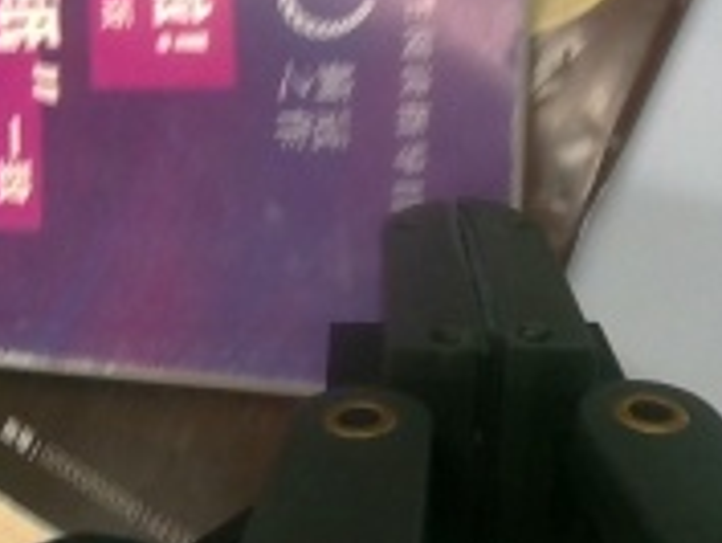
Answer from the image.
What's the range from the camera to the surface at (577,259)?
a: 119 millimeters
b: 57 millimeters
a
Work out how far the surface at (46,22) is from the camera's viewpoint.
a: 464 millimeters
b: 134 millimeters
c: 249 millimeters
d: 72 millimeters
b
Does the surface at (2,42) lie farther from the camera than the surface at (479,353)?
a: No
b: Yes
b
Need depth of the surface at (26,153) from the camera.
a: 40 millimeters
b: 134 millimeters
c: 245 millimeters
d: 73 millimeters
b
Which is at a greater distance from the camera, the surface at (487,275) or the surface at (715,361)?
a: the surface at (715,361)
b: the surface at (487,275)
a
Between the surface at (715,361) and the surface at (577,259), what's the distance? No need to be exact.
22 millimeters
